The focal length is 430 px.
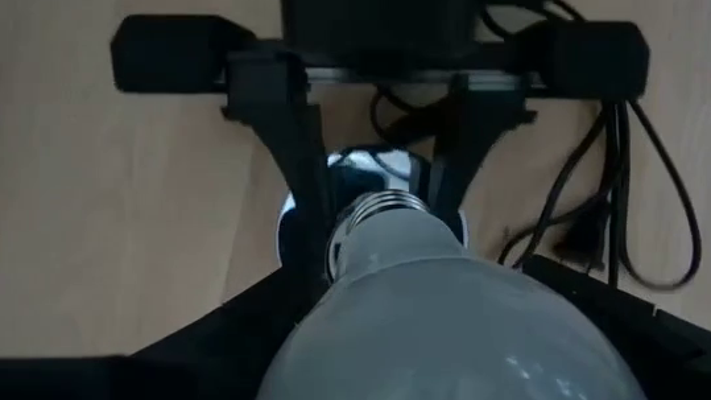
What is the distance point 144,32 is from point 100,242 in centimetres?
13.8

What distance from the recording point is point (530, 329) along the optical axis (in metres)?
0.055

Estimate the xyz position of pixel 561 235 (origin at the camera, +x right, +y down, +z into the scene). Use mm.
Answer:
(119, 21, 240)

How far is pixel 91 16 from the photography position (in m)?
0.232

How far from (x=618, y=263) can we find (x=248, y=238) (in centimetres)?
21.1

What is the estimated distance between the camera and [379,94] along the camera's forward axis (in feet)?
0.773

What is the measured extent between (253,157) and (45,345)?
0.481 ft

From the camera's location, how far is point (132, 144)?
23.3 cm

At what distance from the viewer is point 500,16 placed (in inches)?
9.52

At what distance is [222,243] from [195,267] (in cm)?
1.9

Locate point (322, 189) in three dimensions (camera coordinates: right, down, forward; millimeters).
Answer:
(-12, -4, 156)

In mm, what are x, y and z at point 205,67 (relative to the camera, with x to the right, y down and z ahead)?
(-50, -44, 146)

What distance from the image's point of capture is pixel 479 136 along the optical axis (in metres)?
0.150

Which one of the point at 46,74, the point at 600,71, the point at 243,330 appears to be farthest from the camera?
the point at 46,74

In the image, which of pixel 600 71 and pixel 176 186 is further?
pixel 176 186

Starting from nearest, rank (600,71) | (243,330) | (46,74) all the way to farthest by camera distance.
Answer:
(243,330) → (600,71) → (46,74)

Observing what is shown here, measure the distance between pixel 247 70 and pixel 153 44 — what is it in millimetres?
31

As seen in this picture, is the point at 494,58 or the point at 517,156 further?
the point at 517,156

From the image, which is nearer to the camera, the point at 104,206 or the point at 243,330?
the point at 243,330

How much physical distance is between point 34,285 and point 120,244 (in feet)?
0.158

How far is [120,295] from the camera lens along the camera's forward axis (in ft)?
0.767

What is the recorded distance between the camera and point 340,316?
6.2 centimetres

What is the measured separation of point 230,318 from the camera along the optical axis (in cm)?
7.2
